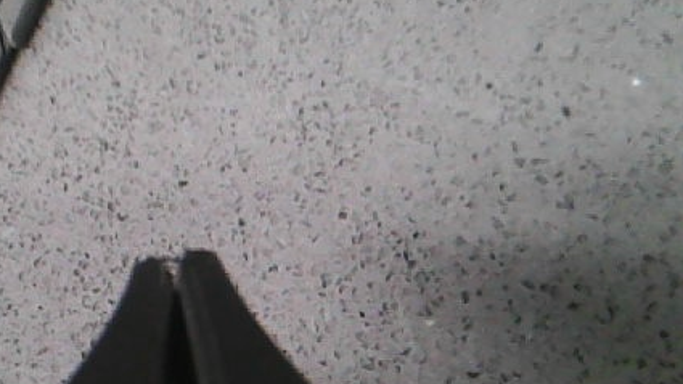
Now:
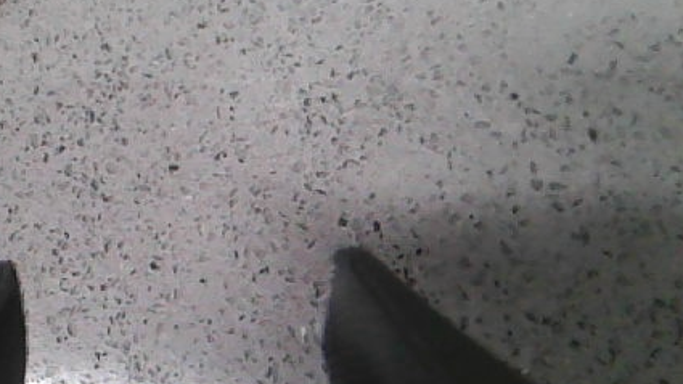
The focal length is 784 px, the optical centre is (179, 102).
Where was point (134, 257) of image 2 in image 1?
hidden
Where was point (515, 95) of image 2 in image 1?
[489, 85]
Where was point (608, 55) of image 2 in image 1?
[570, 41]
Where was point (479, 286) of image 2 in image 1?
[477, 261]
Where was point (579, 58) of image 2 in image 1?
[544, 46]
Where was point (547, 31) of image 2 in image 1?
[512, 26]
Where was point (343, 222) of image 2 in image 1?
[342, 215]
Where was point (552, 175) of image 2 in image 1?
[532, 152]
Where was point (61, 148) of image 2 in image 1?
[79, 177]
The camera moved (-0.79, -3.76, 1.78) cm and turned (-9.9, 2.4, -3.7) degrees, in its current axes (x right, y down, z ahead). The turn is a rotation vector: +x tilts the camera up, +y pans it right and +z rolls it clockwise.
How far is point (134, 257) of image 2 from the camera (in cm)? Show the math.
Same point in image 1: hidden, so can't triangulate
Depth by eye ≈ 23.2 cm
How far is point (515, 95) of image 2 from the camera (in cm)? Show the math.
Same point in image 1: (489, 85)
Lens distortion: small
Corrected for the turn = (489, 85) rotated by (9.9, -2.4, 3.7) degrees = (461, -32)
Shift in y = -32 - 95 = -127 px
Pixels from centre = -32 - 102 = -134 px
Depth = (focal length × move down - pixels from centre × move ahead) / shift = (784 × (-3.76) - (-134) × 1.78) / (-127) = (-2947.84 - (-238.52)) / (-127) = -2709.32 / (-127) = 21.3 cm
